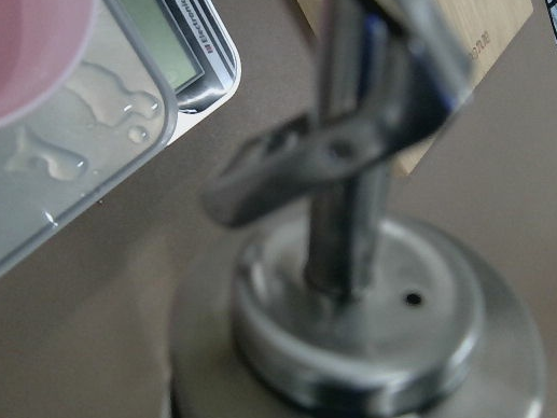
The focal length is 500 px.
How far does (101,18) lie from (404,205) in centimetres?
26.2

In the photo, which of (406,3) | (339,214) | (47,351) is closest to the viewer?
(406,3)

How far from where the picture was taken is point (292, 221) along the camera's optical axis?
156mm

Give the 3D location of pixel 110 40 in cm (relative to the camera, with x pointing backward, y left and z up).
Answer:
(-19.9, 6.8, 6.8)

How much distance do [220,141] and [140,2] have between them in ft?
0.28

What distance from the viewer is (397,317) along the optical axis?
5.18 inches

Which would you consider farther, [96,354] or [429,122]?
[96,354]

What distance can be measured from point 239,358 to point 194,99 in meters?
0.15

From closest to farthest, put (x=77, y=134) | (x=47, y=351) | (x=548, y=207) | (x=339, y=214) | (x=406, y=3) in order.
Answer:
(x=406, y=3)
(x=339, y=214)
(x=77, y=134)
(x=47, y=351)
(x=548, y=207)

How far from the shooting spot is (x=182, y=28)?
0.24 m

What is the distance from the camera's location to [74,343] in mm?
234

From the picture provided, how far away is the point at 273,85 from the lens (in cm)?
29.9

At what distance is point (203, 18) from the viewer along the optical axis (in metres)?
0.24

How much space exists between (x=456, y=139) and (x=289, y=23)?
0.640 feet

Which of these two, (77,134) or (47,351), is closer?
(77,134)

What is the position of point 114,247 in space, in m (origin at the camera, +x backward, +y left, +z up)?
(-0.243, 0.080, -0.019)

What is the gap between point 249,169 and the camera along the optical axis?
120mm

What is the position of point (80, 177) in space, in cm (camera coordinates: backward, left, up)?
(-19.4, 7.8, 1.3)

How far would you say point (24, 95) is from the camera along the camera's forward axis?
11.5 centimetres

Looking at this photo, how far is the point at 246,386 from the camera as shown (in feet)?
0.42

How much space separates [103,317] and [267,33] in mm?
183

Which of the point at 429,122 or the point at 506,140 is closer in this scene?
the point at 429,122

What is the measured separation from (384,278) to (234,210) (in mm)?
49
